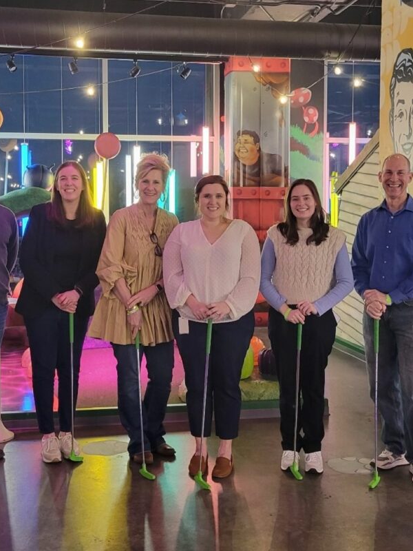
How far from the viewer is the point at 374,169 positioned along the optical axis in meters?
6.90

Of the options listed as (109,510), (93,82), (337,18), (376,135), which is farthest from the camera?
(93,82)

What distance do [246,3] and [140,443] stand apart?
6.45 metres

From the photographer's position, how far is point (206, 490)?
3.44m

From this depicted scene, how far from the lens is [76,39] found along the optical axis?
22.9 feet

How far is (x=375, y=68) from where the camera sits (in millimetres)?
12415

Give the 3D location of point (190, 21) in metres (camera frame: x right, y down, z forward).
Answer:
(-0.17, -2.63, 7.28)

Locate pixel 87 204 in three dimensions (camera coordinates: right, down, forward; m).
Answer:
(-0.64, -0.38, 3.75)

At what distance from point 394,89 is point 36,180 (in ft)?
17.0

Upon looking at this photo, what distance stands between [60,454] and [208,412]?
89 centimetres

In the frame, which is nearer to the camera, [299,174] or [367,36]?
[367,36]

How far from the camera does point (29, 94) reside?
11.9 m

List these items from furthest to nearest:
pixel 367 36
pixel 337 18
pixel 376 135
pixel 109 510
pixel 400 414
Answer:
pixel 337 18
pixel 367 36
pixel 376 135
pixel 400 414
pixel 109 510

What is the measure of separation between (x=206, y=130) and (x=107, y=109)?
2.04 meters

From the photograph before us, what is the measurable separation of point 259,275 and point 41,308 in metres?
1.15

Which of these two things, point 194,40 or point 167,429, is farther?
point 194,40

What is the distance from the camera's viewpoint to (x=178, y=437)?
4332mm

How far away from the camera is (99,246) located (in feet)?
12.4

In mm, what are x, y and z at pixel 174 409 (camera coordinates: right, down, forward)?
(-212, 888, 4667)

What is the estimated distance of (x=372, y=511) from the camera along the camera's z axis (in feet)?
10.5

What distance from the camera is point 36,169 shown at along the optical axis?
8.60 m

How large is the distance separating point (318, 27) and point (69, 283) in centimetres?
508
